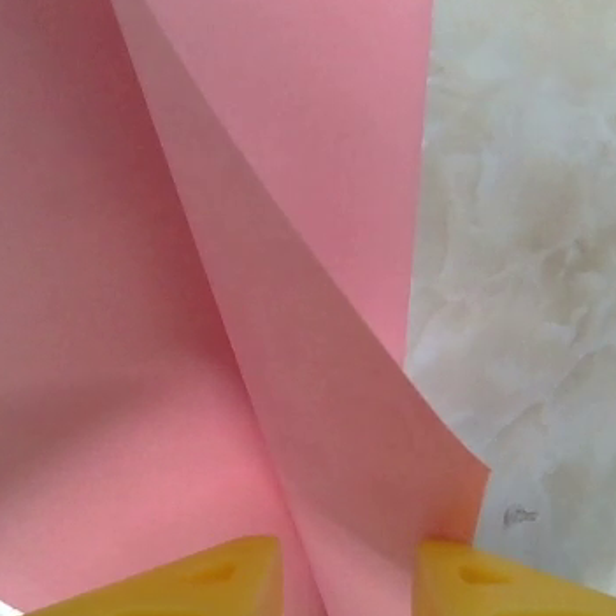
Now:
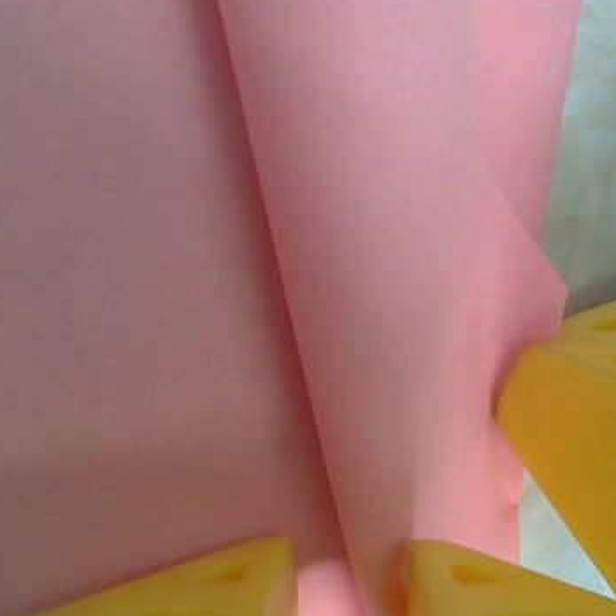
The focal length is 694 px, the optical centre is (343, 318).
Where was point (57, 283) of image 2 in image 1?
[46, 260]
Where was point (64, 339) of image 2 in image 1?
[51, 298]
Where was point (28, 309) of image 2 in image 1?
[28, 277]
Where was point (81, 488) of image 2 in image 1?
[64, 404]
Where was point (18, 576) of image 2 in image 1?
[21, 463]
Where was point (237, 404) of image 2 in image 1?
[176, 351]
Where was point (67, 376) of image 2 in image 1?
[54, 323]
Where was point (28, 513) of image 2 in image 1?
[28, 418]
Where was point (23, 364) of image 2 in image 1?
[24, 313]
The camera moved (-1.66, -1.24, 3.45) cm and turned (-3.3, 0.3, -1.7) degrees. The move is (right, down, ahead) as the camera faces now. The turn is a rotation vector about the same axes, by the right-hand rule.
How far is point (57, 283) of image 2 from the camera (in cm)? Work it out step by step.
Match in image 1: (46, 260)
Lens distortion: small
With the camera's turn undone = (46, 260) rotated by (3.3, -0.3, 1.7) degrees = (42, 210)
Disparity in y = 210 - 283 = -73 px
Pixels from centre = 210 - 318 = -108 px
Depth = (focal length * move down - pixels from centre * move ahead) / disparity = (694 * (-1.24) - (-108) * 3.45) / (-73) = (-860.56 - (-372.6)) / (-73) = -487.96 / (-73) = 6.7 cm
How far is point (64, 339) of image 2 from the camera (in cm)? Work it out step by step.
Match in image 1: (51, 298)
Lens distortion: small
With the camera's turn undone = (51, 298) rotated by (3.3, -0.3, 1.7) degrees = (47, 249)
Disparity in y = 249 - 339 = -90 px
Pixels from centre = 249 - 318 = -69 px
Depth = (focal length * move down - pixels from centre * move ahead) / disparity = (694 * (-1.24) - (-69) * 3.45) / (-90) = (-860.56 - (-238.05)) / (-90) = -622.51 / (-90) = 6.9 cm
